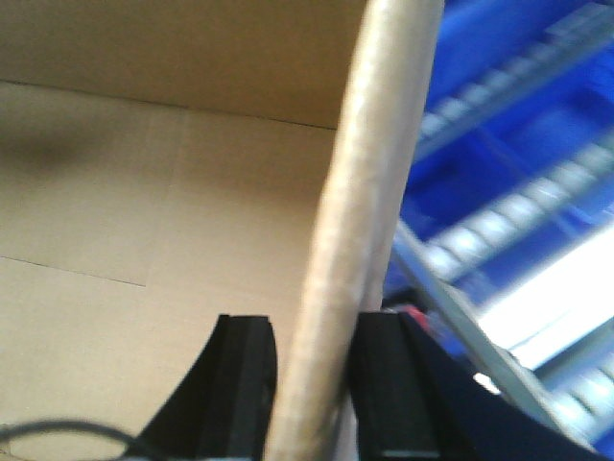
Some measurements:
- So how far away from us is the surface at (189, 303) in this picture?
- 32.3 cm.
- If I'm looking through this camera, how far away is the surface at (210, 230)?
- 33.3 cm.
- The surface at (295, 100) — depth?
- 29.8 cm.
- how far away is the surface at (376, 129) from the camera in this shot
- 9.1 cm.
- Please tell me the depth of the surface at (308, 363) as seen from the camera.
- 9.0 cm.
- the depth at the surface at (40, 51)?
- 30.9 cm.
